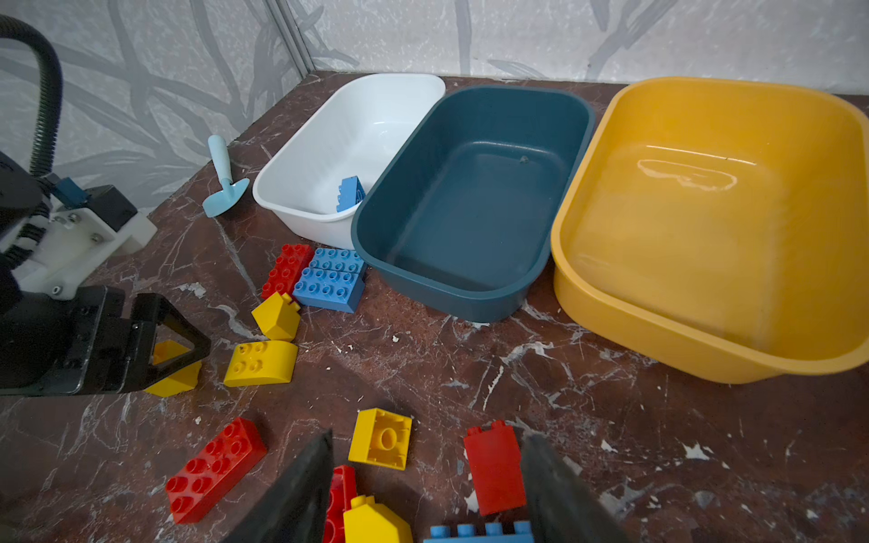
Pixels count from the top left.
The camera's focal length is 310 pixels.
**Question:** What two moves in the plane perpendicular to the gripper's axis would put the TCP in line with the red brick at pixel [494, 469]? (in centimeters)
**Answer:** The in-plane displacement from the gripper axis to the red brick at pixel [494, 469] amounts to 4.3 cm to the right and 9.1 cm down.

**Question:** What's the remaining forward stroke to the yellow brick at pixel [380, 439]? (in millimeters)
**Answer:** The yellow brick at pixel [380, 439] is 79 mm ahead.

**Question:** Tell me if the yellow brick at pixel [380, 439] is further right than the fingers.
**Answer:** No

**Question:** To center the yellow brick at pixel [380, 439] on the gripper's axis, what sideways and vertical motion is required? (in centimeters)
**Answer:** To center the yellow brick at pixel [380, 439] on the tool axis, the gripper moves 2.7 cm to the left and 10.3 cm down.

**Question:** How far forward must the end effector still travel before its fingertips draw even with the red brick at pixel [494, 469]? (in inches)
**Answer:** That'd be 2.0 in.

